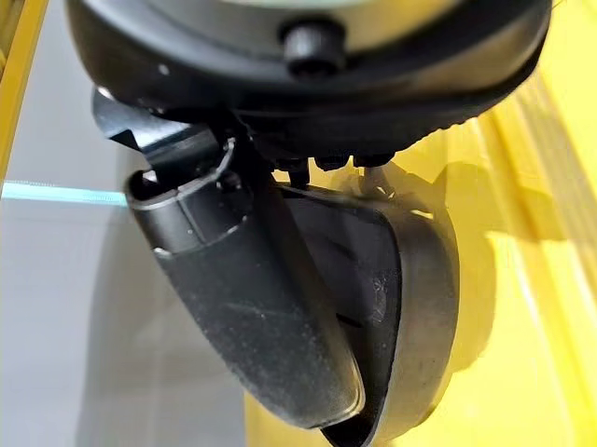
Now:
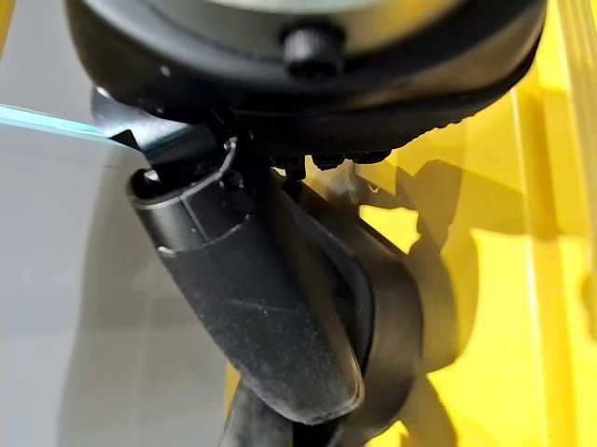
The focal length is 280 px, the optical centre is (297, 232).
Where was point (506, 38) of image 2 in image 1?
on the gripper
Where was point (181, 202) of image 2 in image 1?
on the gripper
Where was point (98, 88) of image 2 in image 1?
on the gripper
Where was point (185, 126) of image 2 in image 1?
on the gripper
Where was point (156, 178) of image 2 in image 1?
on the gripper
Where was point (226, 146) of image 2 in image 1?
on the gripper
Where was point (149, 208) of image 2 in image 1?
on the gripper
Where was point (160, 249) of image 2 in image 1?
on the gripper
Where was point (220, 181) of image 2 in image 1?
on the gripper
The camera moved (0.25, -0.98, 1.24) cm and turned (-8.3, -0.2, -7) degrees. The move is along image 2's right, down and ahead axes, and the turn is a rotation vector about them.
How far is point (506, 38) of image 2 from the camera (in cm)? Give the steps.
Same point in image 1: it moves with the camera, so can't triangulate
Estimated depth ~ 4.5 cm
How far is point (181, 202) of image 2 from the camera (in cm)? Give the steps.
Same point in image 1: it moves with the camera, so can't triangulate
Estimated depth ~ 5.3 cm
